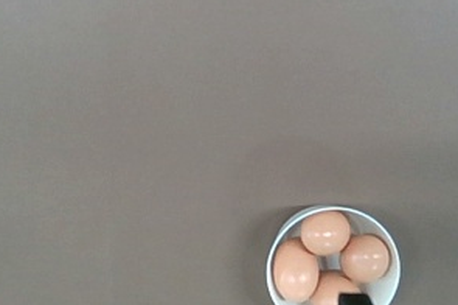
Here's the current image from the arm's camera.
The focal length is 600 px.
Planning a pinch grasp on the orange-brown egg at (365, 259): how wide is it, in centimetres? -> roughly 4.3 cm
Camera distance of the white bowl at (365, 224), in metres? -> I'd estimate 0.549 m.
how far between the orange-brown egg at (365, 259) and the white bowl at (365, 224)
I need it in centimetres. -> They're about 3.3 cm apart.
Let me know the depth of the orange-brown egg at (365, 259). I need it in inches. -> Roughly 20.9 in from the viewpoint.
